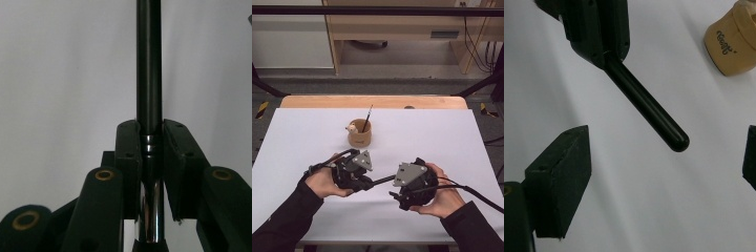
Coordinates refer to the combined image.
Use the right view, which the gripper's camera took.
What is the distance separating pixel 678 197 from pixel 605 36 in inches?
6.57

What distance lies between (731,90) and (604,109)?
180 mm

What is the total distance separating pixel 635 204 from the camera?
0.699ft

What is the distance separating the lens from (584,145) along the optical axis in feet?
0.311

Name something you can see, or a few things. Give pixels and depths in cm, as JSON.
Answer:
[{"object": "cup", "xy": [740, 40], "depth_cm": 26.0}]

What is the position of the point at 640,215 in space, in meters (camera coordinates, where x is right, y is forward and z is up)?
(0.010, 0.211, -0.083)

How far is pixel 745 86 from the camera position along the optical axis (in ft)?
1.030

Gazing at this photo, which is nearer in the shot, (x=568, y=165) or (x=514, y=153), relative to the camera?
(x=568, y=165)

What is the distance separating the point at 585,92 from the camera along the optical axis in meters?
0.238

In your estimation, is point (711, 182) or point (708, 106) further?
point (708, 106)

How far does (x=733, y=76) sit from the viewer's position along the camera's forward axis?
31.4 cm

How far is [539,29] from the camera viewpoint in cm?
24.8

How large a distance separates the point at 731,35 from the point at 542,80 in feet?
0.731

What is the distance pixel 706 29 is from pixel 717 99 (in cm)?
11.6

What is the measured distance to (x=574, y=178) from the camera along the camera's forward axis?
0.276 ft

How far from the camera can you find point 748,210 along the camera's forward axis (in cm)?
24.5

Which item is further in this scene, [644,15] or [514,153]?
[644,15]

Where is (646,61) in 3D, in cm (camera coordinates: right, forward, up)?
(2.0, 27.6, 7.9)
